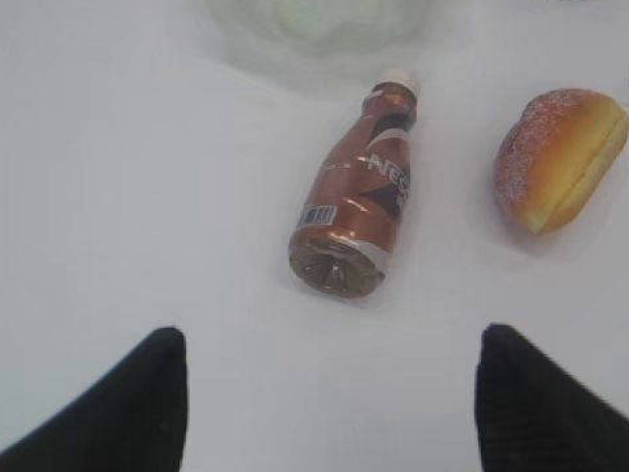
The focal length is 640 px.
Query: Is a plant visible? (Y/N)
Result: N
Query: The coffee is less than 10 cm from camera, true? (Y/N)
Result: N
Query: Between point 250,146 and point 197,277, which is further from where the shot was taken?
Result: Point 250,146
